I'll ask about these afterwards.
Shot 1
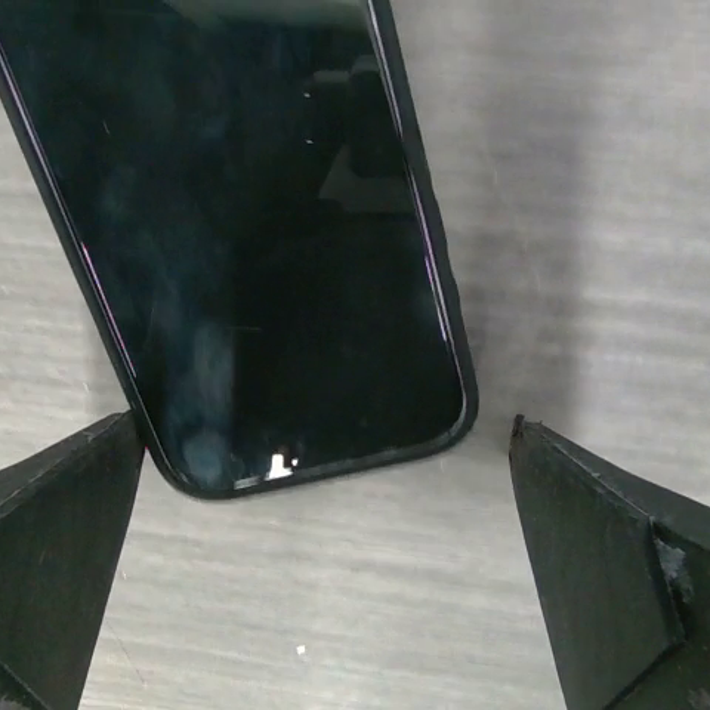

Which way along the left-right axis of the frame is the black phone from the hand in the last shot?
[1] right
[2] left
2

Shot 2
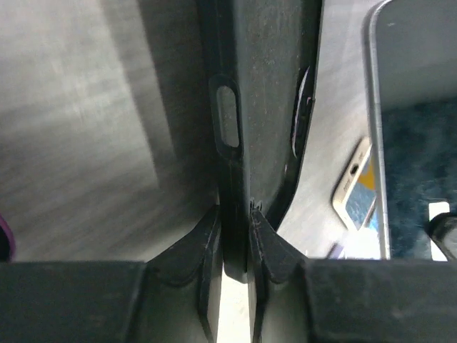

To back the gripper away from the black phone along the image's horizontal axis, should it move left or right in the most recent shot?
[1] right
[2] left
2

